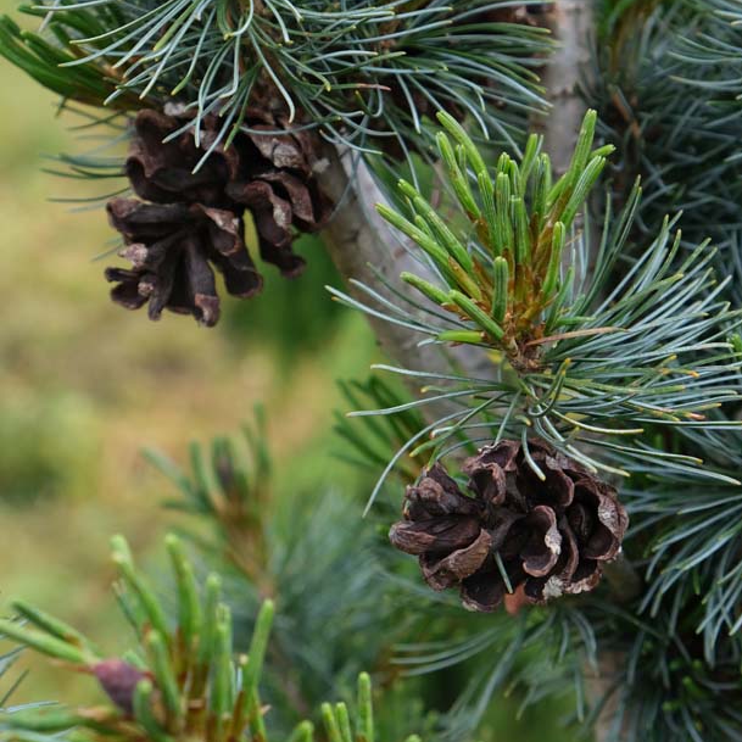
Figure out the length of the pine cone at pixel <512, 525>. Approx. 6.0cm
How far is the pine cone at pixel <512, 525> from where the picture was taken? Approx. 50.7cm
